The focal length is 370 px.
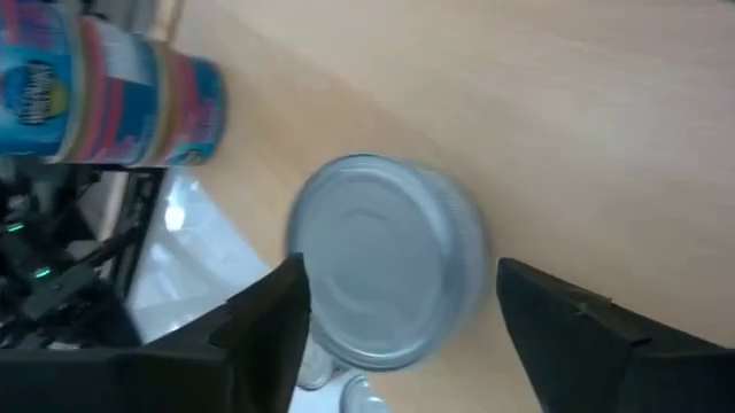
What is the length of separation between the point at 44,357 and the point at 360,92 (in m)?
0.17

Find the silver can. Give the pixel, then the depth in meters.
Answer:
(386,275), 0.128 meters

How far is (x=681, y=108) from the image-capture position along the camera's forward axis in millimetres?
113

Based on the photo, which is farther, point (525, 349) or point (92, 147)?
point (92, 147)

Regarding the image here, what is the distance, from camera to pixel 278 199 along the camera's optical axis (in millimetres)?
223

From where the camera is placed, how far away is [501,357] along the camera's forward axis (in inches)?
5.79

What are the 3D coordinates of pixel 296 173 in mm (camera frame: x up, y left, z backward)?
(20, 44, -213)

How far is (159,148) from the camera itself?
0.747 ft

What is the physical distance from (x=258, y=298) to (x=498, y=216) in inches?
4.04

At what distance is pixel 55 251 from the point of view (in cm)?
38.6

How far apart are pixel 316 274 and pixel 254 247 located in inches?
4.26

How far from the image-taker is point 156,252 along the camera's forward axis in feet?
2.09

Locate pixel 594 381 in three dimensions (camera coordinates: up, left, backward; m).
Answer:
(-0.031, -0.040, -0.067)

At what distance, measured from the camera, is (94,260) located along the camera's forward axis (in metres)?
0.61

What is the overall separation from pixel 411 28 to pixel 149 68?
0.497 feet

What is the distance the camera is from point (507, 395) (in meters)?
0.15

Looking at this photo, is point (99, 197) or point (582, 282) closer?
point (582, 282)

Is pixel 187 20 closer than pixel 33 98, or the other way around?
pixel 33 98
